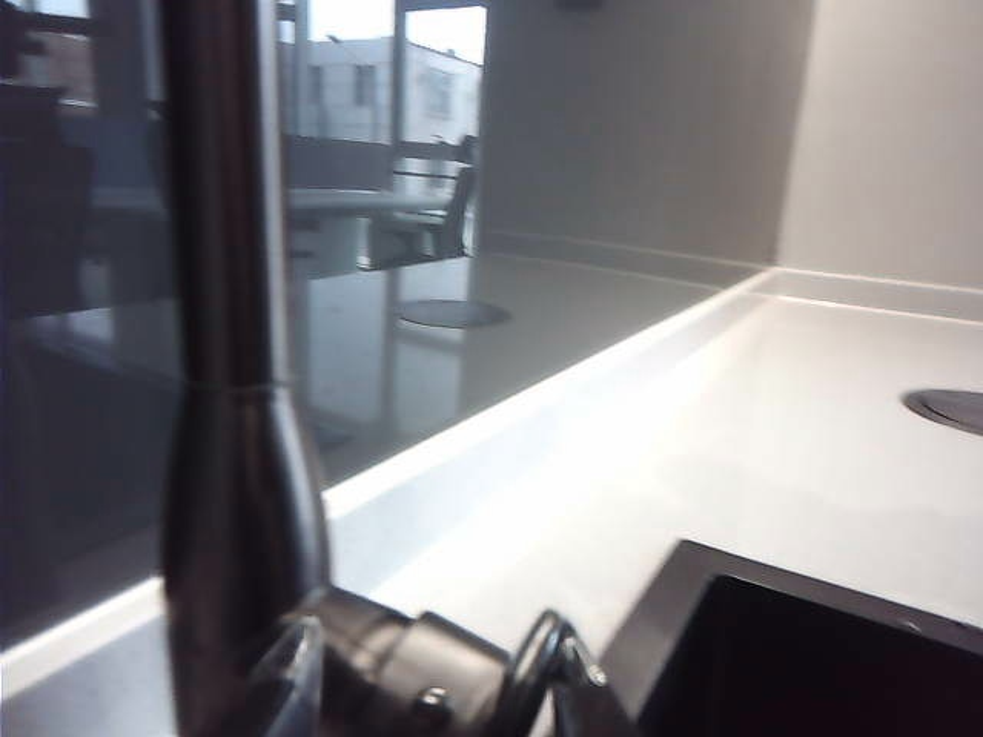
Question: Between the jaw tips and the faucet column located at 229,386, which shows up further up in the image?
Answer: The faucet column located at 229,386

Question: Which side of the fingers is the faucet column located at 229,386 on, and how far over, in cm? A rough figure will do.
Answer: Left: 5 centimetres

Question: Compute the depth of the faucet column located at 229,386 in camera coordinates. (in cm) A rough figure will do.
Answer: 16 centimetres

